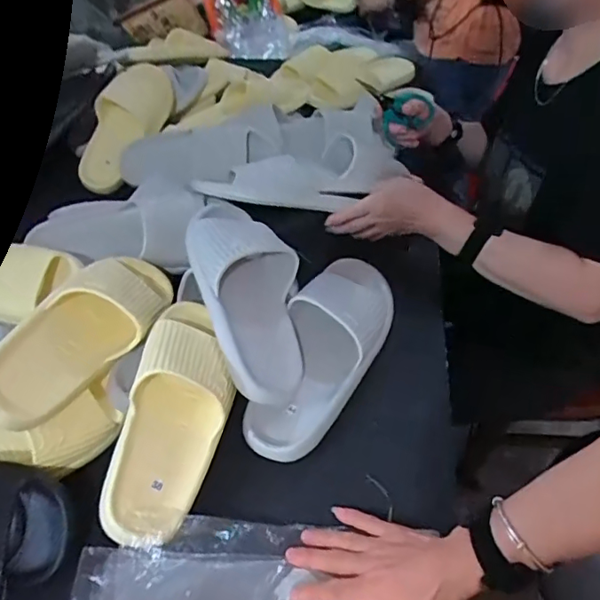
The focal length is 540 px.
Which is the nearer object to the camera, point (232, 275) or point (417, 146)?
point (232, 275)

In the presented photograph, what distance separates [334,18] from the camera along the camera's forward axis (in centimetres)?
187.8

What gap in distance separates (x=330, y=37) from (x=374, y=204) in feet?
4.512

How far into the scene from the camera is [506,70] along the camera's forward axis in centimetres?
138.3

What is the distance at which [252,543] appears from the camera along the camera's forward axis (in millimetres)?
496

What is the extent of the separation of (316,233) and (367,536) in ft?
1.390

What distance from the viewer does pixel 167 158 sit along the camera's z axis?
2.841 feet

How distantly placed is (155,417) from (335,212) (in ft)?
1.250

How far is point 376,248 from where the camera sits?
0.793 m

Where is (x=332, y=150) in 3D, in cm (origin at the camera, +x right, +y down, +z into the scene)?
(5.2, -23.9, 86.1)

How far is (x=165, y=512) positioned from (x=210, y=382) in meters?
0.127

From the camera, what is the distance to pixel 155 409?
54.5cm

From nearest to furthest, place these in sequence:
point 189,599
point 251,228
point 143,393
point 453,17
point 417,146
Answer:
point 189,599 → point 143,393 → point 251,228 → point 417,146 → point 453,17

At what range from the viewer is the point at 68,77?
1006 mm

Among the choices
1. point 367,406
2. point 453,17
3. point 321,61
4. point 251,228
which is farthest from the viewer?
point 453,17

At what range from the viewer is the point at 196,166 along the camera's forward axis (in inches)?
33.97

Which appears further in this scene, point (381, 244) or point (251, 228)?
point (381, 244)

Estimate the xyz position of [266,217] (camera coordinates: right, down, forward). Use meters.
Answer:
(-0.047, -0.115, 0.755)

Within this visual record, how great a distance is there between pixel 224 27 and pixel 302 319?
1.089 m

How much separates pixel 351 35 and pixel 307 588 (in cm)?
175.4

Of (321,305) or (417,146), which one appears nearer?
(321,305)

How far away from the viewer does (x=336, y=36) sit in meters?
1.841

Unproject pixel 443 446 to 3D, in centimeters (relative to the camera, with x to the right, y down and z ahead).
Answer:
(16.1, 16.5, 60.6)
